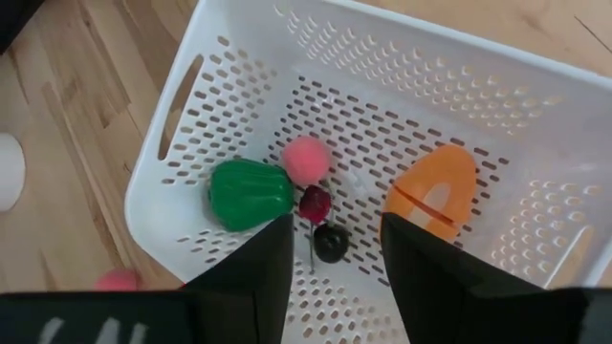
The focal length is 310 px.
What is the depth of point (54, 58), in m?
0.330
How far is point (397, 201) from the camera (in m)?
0.168
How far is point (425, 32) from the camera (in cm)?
11.8
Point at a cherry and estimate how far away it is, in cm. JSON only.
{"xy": [330, 234], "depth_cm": 20.2}
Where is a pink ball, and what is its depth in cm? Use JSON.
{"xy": [304, 153], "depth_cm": 19.7}
